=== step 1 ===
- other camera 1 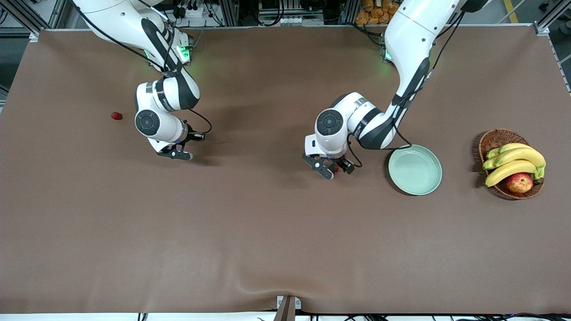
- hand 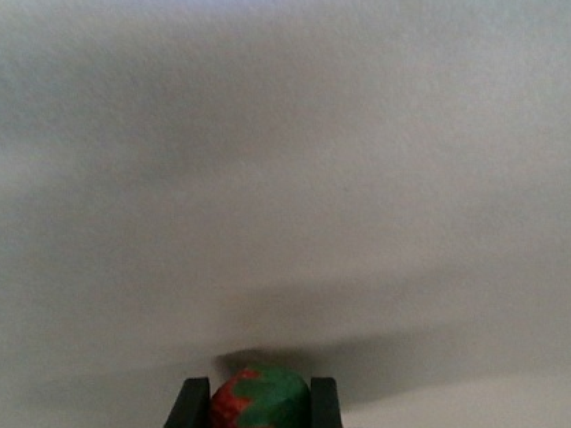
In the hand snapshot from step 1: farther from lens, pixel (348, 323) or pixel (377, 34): pixel (348, 323)
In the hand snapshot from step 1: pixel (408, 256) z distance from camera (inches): 5.7
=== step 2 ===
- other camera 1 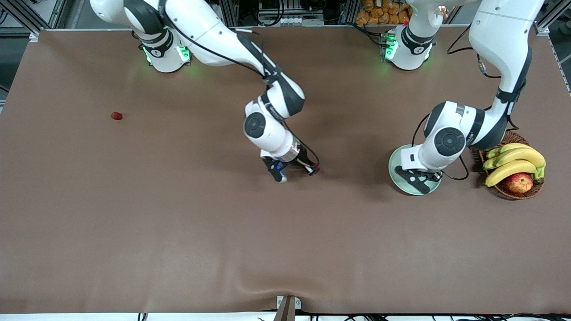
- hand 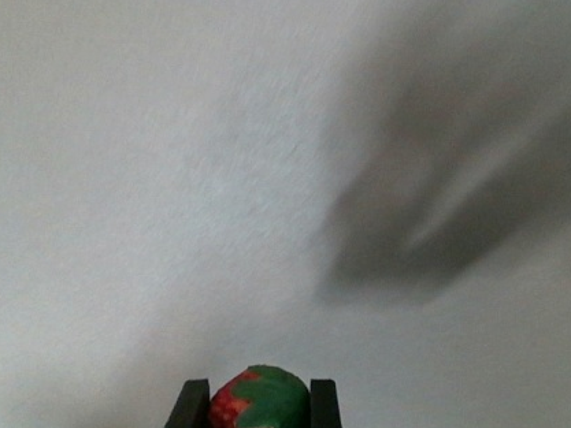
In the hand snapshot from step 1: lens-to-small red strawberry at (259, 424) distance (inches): 5.4
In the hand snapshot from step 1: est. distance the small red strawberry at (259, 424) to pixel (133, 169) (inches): 2.9
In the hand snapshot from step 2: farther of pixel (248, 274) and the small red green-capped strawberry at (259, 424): pixel (248, 274)
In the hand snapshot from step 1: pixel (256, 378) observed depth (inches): 5.7
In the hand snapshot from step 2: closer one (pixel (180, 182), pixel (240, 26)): pixel (240, 26)
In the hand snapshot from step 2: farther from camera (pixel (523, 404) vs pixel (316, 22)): pixel (523, 404)
